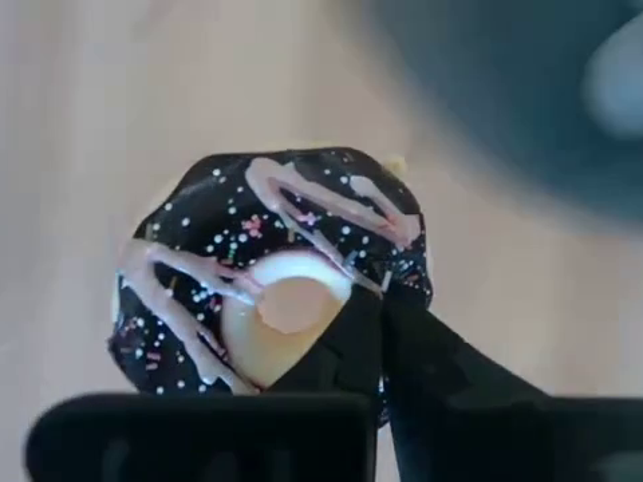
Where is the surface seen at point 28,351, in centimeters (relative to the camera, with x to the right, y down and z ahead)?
(-12.3, 4.6, 18.6)

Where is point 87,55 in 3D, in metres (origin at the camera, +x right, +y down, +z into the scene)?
(-0.095, -0.075, 0.179)

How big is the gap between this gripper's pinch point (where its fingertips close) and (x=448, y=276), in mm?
102

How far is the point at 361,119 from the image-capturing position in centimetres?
19.0

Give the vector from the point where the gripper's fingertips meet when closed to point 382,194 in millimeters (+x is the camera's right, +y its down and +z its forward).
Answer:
(1, -31, 5)

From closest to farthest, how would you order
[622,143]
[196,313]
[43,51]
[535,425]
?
[535,425] < [196,313] < [43,51] < [622,143]

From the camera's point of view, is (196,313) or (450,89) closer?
(196,313)

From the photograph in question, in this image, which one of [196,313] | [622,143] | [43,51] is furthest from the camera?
[622,143]

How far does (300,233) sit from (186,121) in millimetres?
103

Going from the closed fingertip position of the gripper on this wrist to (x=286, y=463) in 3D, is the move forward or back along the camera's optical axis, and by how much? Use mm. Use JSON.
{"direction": "back", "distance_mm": 73}

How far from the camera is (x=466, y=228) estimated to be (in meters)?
0.199

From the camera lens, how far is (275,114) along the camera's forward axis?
187 millimetres

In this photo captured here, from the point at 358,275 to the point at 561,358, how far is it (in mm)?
157

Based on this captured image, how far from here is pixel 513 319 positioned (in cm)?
20.5

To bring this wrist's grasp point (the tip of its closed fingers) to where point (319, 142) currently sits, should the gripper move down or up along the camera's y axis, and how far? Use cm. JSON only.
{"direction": "up", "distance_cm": 6.2}

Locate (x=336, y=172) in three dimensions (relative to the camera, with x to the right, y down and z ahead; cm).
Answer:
(0.4, -1.8, 11.2)

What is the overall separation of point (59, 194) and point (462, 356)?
177mm

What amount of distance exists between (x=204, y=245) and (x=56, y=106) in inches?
4.70

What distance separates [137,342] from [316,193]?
5.8 cm

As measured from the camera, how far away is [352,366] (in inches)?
2.60

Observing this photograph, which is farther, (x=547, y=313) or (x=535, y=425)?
(x=547, y=313)

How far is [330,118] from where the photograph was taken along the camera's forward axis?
0.189 metres

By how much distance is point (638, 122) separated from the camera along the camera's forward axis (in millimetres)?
192

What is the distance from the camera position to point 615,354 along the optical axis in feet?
0.697

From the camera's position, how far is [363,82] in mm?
189

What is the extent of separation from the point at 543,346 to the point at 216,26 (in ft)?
0.688

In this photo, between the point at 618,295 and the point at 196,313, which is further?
the point at 618,295
